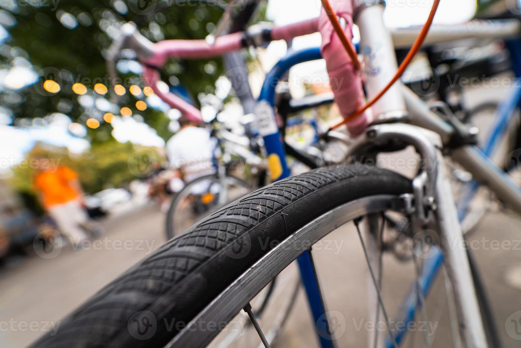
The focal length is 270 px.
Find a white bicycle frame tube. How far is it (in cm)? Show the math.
Location: (378, 61)
Opposite edges: (369, 6), (387, 113)
Apparent size = sqrt((387 - 369)^2 + (113 - 6)^2) = 109 px
True size: about 10.2 cm
Depth = focal length * true size / apparent size = 270 * 10.2 / 109 = 25.3 cm
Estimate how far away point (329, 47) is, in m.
0.235
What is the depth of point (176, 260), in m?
0.164
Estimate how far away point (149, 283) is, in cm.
15.6
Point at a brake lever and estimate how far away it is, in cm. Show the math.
Location: (123, 43)
Opposite edges: (110, 101), (137, 30)
Apparent size = sqrt((137 - 110)^2 + (101 - 30)^2) = 76 px
True size: about 10.7 cm
Depth = focal length * true size / apparent size = 270 * 10.7 / 76 = 38.0 cm
